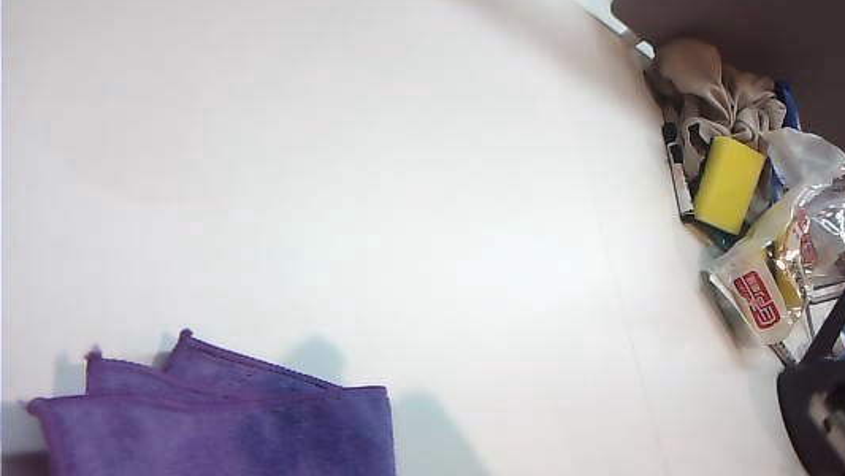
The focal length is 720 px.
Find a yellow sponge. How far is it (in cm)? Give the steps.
Position in the image: (734, 165)
Edge pixels: (712, 224), (741, 142)
Size in pixels = √((741 − 712)² + (224 − 142)²) = 87 px
Actual size ≈ 10.5 cm
Distance from the camera = focal length × actual size ÷ size in pixels = 720 × 10.5 ÷ 87 = 86.9 cm
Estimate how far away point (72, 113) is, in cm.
31.5
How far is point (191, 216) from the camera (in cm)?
34.4
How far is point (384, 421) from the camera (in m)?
0.356
